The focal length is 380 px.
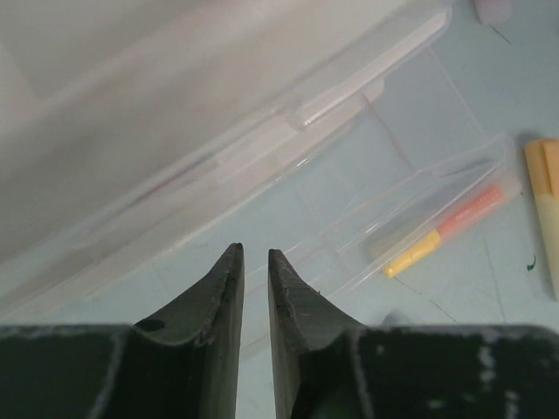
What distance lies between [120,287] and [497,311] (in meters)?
0.265

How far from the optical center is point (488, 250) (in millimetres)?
277

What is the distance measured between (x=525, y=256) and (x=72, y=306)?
32.3 centimetres

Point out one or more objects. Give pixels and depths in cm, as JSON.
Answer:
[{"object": "yellow-orange pen", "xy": [439, 240], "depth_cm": 26.1}]

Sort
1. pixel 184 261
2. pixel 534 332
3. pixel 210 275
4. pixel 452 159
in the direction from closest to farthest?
pixel 534 332, pixel 210 275, pixel 184 261, pixel 452 159

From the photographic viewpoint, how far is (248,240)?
0.264m

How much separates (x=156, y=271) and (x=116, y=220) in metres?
0.050

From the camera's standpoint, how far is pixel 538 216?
0.279 metres

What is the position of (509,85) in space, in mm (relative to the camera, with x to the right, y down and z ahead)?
(175, -95, 295)

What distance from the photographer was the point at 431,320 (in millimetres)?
267

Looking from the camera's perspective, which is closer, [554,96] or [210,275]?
[210,275]

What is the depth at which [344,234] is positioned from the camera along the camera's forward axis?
0.270m

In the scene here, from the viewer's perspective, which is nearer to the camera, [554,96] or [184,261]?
[184,261]

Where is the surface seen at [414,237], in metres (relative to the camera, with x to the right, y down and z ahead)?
(0.091, 0.019, 0.261)

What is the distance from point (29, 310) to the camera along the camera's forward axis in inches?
9.87

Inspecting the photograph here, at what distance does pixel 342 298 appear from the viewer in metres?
0.264

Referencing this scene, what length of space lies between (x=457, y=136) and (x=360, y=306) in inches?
5.72

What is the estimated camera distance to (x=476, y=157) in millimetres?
285
